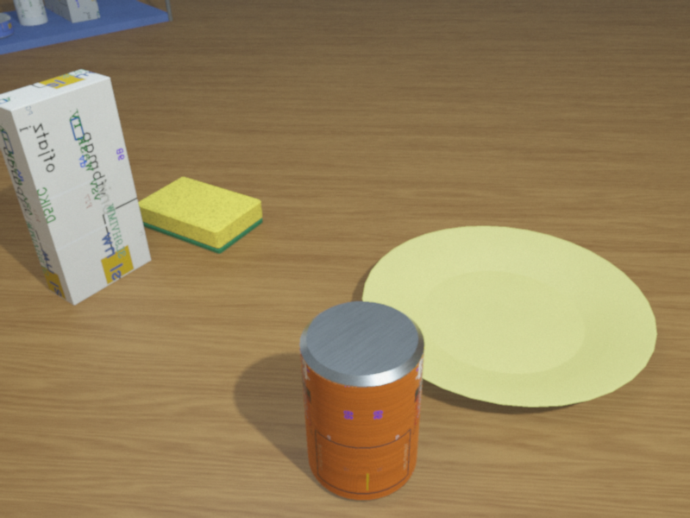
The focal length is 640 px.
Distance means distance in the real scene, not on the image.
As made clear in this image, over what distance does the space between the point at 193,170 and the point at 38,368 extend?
35.6 centimetres

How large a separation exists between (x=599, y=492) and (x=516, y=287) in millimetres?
216

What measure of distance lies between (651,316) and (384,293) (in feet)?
0.722

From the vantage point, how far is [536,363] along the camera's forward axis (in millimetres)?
509

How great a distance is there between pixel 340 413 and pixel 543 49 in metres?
1.028

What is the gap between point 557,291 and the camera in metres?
0.585

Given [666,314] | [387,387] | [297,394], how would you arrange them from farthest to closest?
[666,314] → [297,394] → [387,387]

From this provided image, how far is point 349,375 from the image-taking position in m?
0.353

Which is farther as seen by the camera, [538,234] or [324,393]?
[538,234]

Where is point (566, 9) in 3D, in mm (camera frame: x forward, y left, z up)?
(1437, -494, 555)

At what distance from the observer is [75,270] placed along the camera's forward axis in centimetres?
57.4

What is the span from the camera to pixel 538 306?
0.568 m

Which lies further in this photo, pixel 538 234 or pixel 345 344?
pixel 538 234

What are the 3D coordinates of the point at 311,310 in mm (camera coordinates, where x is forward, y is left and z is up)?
(575, 30, -46)

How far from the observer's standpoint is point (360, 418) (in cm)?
36.6

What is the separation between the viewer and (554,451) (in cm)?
44.3

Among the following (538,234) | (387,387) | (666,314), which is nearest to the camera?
(387,387)

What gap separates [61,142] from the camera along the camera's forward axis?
523mm

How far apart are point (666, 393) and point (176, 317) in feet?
1.324

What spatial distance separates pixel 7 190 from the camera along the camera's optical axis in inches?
30.44

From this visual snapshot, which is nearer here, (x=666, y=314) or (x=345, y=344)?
(x=345, y=344)

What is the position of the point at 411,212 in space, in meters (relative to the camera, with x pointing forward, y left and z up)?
(0.713, -0.074, 0.051)

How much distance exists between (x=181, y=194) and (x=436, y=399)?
37.0 cm
